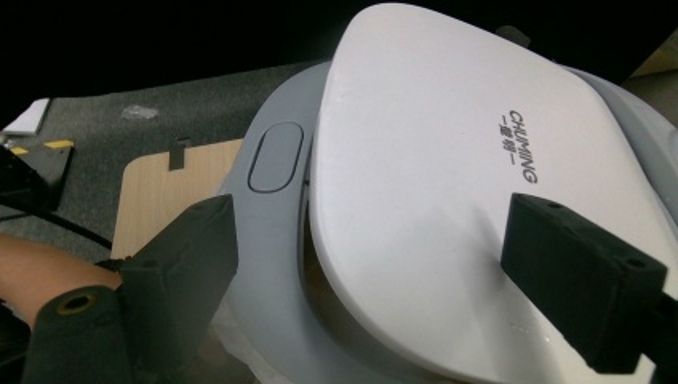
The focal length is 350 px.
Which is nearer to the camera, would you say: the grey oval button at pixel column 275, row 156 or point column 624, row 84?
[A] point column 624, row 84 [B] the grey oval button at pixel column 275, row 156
[B]

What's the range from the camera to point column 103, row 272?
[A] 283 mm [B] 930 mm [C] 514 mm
[A]

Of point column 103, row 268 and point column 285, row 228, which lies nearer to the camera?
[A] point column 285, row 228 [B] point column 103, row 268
[A]

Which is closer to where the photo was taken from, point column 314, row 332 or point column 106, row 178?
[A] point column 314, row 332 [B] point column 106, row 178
[A]

